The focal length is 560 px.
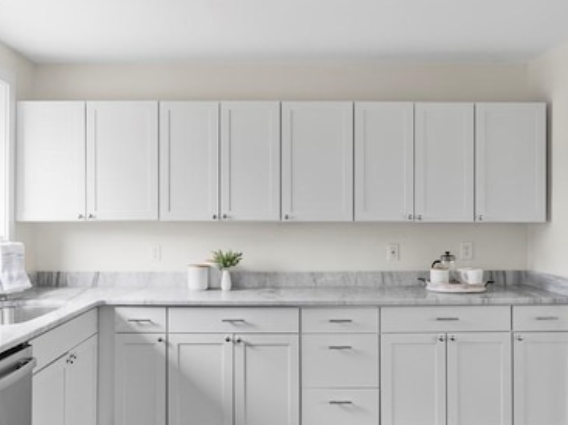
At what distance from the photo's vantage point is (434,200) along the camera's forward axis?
11.8ft

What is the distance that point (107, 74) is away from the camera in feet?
12.7

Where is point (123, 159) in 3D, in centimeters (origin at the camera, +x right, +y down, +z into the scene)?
(-103, -33, 357)

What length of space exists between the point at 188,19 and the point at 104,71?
112 centimetres

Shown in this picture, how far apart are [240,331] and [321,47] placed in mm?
1800

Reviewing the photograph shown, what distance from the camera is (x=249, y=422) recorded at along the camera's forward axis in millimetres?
3214

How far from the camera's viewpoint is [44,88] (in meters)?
3.86

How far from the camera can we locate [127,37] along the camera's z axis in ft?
10.8

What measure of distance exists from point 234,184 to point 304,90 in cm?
86

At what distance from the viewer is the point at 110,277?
381 cm

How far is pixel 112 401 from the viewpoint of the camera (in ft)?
10.5

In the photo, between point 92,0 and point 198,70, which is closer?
point 92,0

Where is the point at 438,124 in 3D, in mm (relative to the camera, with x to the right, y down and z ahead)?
(986, -560, 3612)

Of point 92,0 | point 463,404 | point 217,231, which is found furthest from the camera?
point 217,231

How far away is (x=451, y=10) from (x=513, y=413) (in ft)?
7.56

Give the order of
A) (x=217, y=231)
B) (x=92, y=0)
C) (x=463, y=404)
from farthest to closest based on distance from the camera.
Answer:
1. (x=217, y=231)
2. (x=463, y=404)
3. (x=92, y=0)

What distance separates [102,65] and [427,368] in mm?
2906

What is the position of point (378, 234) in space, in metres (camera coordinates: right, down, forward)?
(0.65, 0.15, 3.88)

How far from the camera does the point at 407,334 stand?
327cm

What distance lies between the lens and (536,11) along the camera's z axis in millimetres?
2969

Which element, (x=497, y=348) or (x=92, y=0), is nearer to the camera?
(x=92, y=0)

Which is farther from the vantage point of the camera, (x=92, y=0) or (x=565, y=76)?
(x=565, y=76)

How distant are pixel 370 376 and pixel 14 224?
241 cm
